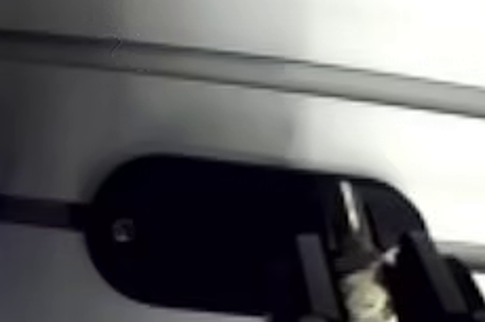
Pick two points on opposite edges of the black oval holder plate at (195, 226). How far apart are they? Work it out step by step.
Actual size ≈ 4.4 cm
Edge pixels: (244, 313), (260, 165)
Size in the image = √((260 - 244)² + (313 - 165)²) = 149 px
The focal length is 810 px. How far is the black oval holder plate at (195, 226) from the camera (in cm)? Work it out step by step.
Depth = focal length · actual size / size in the image = 810 · 4.4 / 149 = 23.9 cm
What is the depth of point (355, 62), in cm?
23.7
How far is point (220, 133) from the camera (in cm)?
24.1
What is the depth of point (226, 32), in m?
0.23
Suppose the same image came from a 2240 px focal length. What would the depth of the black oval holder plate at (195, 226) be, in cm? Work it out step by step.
Depth = focal length · actual size / size in the image = 2240 · 4.4 / 149 = 66.1 cm
